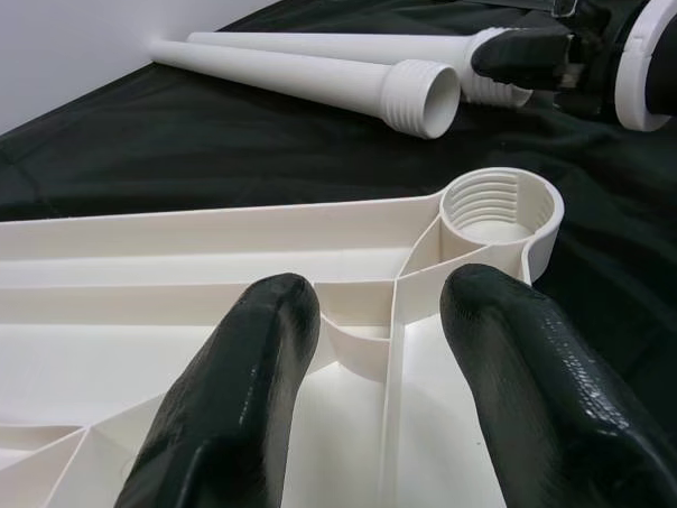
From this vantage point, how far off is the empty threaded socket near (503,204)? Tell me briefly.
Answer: Somewhere near 9.2 inches.
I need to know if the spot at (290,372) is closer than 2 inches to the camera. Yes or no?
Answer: no
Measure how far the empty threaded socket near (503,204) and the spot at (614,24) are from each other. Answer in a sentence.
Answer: I get 3.9 inches.
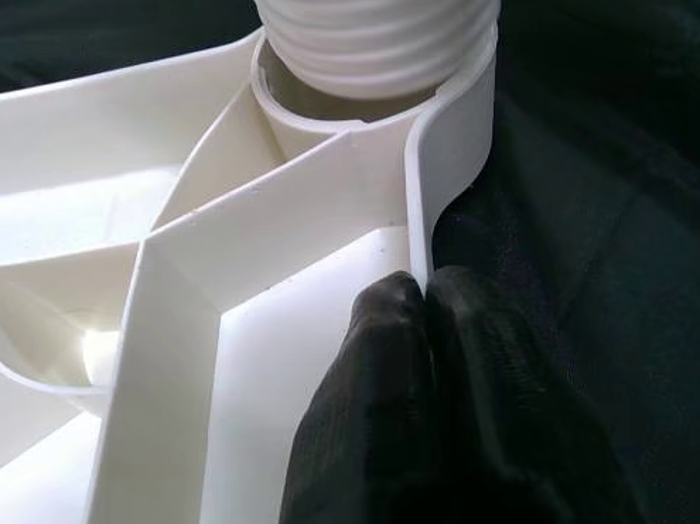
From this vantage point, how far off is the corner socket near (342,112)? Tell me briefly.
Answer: Somewhere near 5.3 inches.
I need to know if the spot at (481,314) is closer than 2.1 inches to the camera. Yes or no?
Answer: no
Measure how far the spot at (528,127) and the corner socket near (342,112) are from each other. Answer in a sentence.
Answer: I get 2.2 inches.
